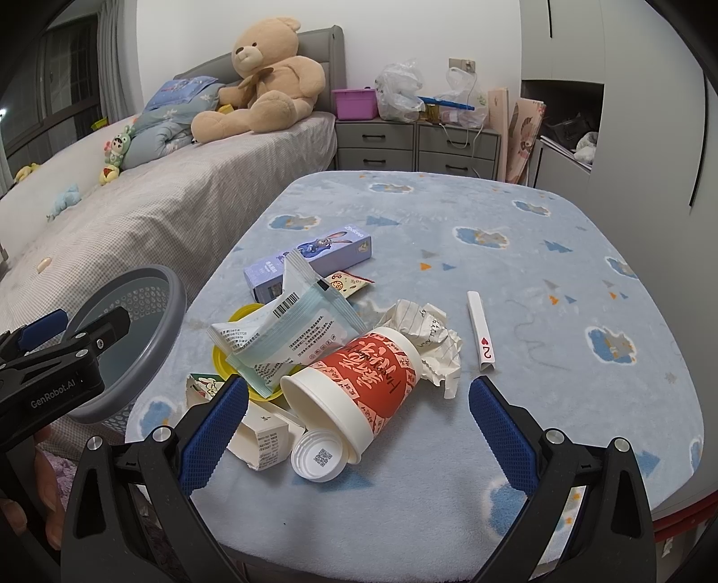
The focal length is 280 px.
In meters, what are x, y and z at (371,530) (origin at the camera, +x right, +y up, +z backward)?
(0.008, -0.153, -0.135)

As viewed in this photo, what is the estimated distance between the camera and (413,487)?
15.7 cm

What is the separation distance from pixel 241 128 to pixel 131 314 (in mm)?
1132

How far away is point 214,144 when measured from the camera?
0.926 m

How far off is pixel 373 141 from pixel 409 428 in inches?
61.10

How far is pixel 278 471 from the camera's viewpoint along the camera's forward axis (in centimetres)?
16.7

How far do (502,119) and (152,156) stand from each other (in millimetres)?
1948

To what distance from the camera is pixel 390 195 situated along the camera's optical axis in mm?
494

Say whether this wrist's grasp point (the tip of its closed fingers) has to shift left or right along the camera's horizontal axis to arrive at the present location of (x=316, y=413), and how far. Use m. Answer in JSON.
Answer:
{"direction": "left", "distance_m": 0.028}

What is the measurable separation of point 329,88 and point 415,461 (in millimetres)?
1787

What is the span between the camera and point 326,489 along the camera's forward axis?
6.21 inches

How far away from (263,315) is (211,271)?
1.899 ft

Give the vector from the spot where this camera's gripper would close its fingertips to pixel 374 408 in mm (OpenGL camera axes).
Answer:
(7, -26, -21)

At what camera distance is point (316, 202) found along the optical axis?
0.485 meters

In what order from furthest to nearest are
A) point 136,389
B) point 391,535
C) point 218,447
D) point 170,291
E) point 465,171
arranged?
point 465,171 → point 170,291 → point 136,389 → point 391,535 → point 218,447

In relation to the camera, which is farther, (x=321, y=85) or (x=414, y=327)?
(x=321, y=85)

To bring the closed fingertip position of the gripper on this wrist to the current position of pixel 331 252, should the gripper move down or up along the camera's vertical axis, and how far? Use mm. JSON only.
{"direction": "up", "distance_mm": 90}

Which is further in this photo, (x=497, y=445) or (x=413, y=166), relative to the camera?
(x=413, y=166)

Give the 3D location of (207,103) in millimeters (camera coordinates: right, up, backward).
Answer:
(-899, 1160, -1126)

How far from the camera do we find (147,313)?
15.12 inches

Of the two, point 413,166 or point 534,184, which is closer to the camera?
point 534,184

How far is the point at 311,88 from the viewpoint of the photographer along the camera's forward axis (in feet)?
3.541

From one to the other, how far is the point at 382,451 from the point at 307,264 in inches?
5.70

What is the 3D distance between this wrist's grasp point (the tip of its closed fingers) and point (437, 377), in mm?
79

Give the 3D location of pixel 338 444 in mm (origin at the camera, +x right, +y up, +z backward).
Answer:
(-12, -86, -148)

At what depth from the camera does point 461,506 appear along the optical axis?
14.1 centimetres

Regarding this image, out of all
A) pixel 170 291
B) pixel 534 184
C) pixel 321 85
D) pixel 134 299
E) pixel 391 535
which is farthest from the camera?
pixel 534 184
